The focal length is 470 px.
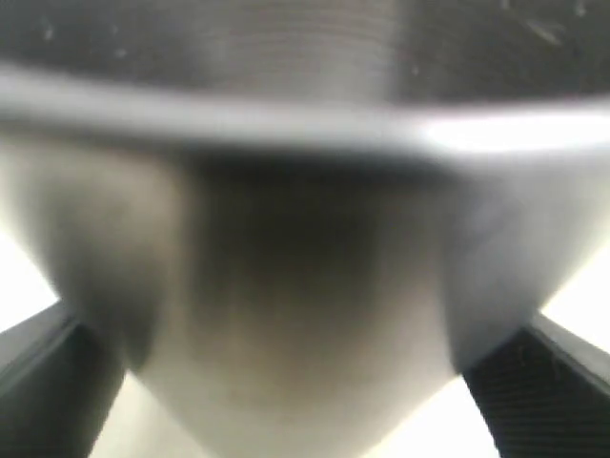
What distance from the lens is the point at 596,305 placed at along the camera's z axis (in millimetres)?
191

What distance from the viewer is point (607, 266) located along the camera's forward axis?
20.3 cm

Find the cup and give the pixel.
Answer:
(305,239)

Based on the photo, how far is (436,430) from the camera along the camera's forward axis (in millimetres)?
158
